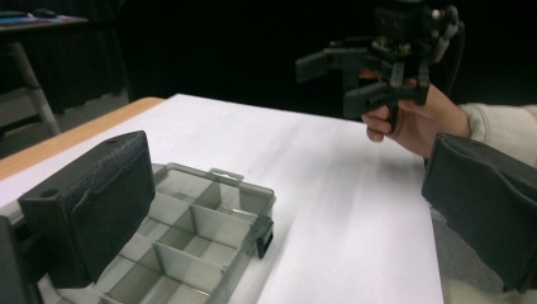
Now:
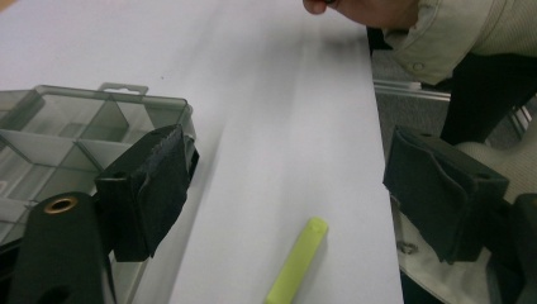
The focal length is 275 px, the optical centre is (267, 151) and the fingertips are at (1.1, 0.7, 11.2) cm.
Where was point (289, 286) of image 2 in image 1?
out of view
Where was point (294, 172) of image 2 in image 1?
[352, 267]
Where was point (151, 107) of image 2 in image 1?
[243, 191]
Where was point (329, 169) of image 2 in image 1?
[384, 271]
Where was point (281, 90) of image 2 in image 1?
[344, 196]
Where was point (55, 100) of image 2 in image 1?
[176, 175]
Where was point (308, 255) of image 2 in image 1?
out of view
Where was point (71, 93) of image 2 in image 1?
[190, 171]
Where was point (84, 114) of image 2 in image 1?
[189, 188]
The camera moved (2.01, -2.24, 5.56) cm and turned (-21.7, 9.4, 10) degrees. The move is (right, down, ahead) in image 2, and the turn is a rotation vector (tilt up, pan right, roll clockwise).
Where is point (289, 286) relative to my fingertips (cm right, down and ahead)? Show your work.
Same point in image 1: out of view, so can't triangulate
Depth ~ 15.7 cm
Right of the camera = (x - centre x) * depth / focal length = (289 - 267) * 15.7 / 275 = 1.3 cm
Down from the camera = (y - centre y) * depth / focal length = (286 - 151) * 15.7 / 275 = 7.7 cm
From the fingertips = (right, down, depth) - fingertips = (1.3, 7.7, 15.7) - (1.1, 0.7, 11.2) = (0.2, 7.0, 4.5) cm
Is that point where the fingertips would close? no
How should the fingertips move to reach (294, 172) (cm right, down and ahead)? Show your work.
Same point in image 1: (352, 267)
Lens distortion: small
With the camera's turn undone = (352, 267) rotated by (21.7, -9.4, -10) degrees = (308, 144)
Parallax in y = 144 - 172 = -28 px
Pixels from centre = 144 - 151 = -7 px
Depth = (focal length * move down - pixels from centre * move ahead) / parallax = (275 * (-2.24) - (-7) * 5.56) / (-28) = (-616 - (-38.92)) / (-28) = -577.08 / (-28) = 20.6 cm
Right of the camera = (x - centre x) * depth / focal length = (294 - 267) * 20.6 / 275 = 2.0 cm
Down from the camera = (y - centre y) * depth / focal length = (172 - 151) * 20.6 / 275 = 1.6 cm
From the fingertips = (right, down, depth) - fingertips = (2.0, 1.6, 20.6) - (1.1, 0.7, 11.2) = (0.9, 0.9, 9.4) cm
Is that point where the fingertips would close? no
